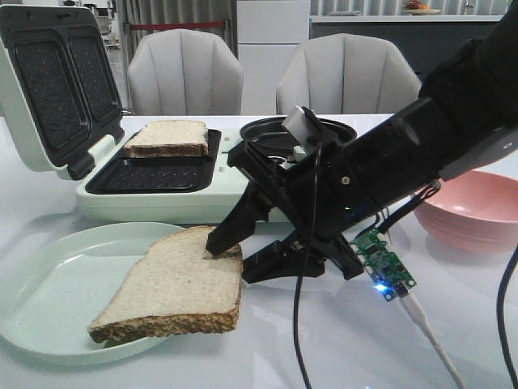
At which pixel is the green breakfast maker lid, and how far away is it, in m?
(59, 86), 0.466 m
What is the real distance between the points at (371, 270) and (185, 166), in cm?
29.8
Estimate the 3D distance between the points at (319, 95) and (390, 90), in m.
0.238
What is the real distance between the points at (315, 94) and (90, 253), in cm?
112.7
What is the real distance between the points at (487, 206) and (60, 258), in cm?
47.4
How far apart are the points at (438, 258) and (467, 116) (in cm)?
20.7
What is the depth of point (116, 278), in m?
0.375
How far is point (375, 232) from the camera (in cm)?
30.2
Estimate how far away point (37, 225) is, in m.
0.484
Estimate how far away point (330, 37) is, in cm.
145.0
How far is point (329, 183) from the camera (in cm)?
29.3
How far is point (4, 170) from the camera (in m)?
0.659
